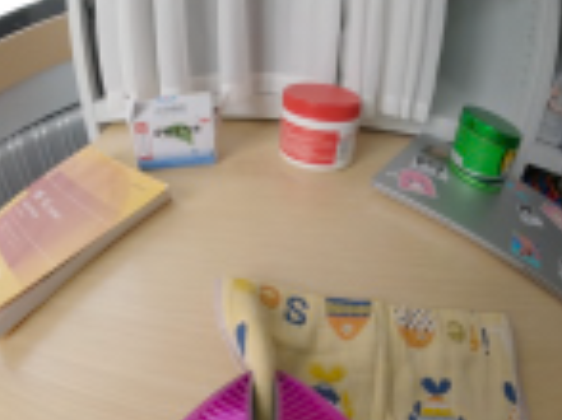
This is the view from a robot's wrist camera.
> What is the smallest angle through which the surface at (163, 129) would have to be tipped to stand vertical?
10 degrees
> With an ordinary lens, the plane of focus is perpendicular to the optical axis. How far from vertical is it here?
37 degrees
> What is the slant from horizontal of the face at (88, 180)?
3 degrees
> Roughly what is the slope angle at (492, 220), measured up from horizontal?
2 degrees
